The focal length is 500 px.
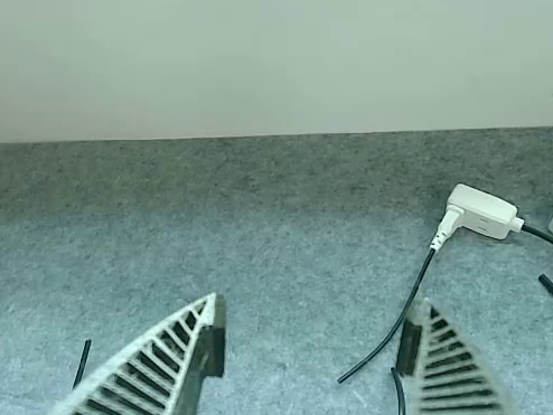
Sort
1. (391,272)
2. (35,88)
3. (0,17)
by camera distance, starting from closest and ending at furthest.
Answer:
(391,272), (0,17), (35,88)

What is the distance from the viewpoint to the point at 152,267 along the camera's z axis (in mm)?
463

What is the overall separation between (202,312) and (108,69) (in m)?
0.43

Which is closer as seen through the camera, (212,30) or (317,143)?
(212,30)

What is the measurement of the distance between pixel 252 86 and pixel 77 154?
0.786ft

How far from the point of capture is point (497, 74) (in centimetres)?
42.0

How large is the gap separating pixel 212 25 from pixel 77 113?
0.21 metres

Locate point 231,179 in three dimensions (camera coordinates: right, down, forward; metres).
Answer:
(-0.046, -0.028, 0.505)

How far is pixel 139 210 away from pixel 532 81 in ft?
1.23

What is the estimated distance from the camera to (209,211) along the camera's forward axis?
48.8 centimetres

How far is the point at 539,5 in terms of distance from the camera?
1.203 ft

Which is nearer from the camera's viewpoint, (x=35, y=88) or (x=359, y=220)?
(x=359, y=220)

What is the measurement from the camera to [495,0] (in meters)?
0.37

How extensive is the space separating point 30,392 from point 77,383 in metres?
0.04

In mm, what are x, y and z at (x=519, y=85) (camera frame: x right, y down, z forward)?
(200, -100, 426)

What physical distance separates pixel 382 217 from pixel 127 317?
0.24m

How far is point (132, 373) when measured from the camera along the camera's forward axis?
0.328 ft

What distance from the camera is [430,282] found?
0.40 meters

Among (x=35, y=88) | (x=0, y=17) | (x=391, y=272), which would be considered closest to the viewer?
(x=391, y=272)

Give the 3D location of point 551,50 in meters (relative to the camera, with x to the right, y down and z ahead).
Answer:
(0.210, -0.120, 0.395)

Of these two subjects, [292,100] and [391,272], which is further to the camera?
[292,100]

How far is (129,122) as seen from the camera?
1.815 ft

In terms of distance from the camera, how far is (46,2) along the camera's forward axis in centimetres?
43.8
